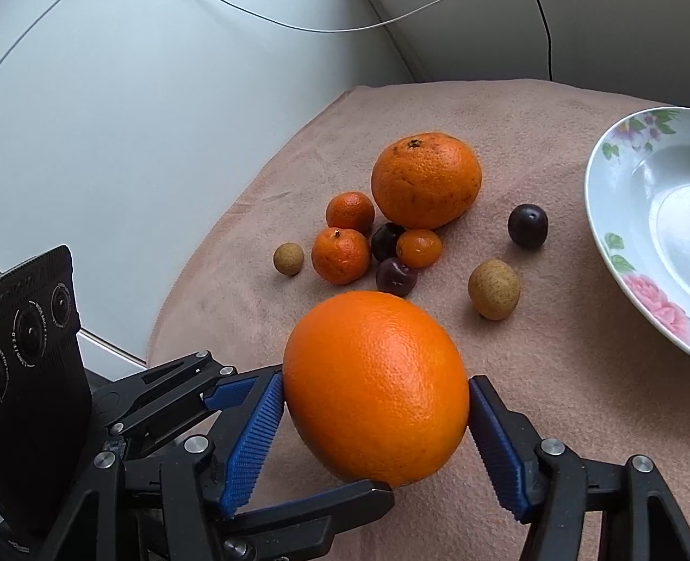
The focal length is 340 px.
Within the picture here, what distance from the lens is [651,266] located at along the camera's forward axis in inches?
4.30

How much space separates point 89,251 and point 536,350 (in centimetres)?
42.4

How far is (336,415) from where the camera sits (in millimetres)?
91

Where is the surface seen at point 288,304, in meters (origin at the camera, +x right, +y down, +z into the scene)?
(-0.044, 0.019, 0.255)

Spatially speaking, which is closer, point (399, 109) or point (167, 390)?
point (167, 390)

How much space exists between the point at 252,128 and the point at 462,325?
0.360m

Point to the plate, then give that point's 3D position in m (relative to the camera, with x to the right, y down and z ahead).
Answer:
(608, 254), at (0.113, -0.012, 0.112)

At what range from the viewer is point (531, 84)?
0.245 meters

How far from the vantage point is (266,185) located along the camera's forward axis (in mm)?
397

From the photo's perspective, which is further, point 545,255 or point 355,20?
point 355,20

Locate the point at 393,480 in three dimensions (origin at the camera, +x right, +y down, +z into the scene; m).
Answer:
(0.014, 0.061, 0.089)

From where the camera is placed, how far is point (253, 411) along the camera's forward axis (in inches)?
3.59

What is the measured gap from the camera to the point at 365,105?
38.6 centimetres

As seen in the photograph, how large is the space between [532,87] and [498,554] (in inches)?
13.84

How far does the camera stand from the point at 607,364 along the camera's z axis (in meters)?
0.114

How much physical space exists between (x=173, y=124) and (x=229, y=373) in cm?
31.8

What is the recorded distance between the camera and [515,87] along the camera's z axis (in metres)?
0.252
